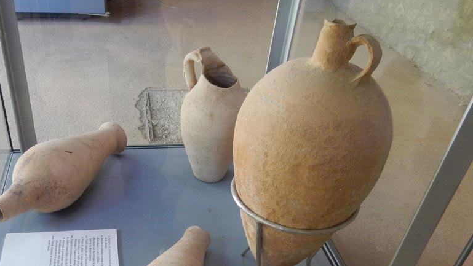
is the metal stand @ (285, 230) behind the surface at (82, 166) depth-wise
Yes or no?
no
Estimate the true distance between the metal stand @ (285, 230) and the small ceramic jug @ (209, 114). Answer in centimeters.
38.6cm
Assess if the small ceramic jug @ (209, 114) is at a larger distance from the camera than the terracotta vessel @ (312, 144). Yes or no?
yes
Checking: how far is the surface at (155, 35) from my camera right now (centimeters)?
161.5cm
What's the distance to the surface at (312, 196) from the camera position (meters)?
0.927m
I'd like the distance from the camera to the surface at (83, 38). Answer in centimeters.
161.1cm
